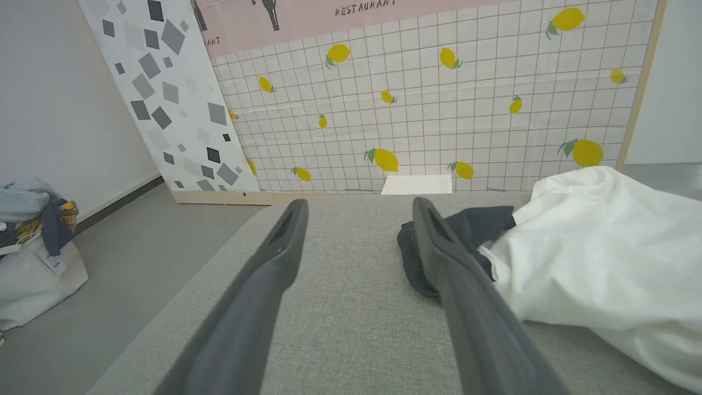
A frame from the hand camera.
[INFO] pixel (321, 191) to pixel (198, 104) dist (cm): 59.6
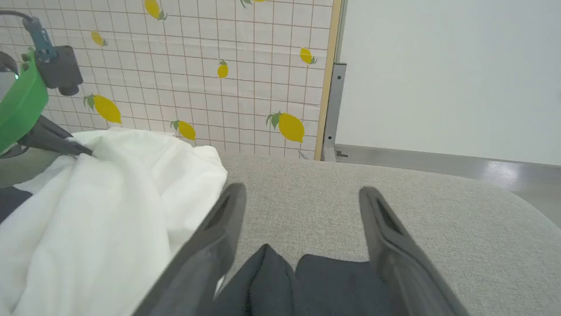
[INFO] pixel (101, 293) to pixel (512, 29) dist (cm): 118.2
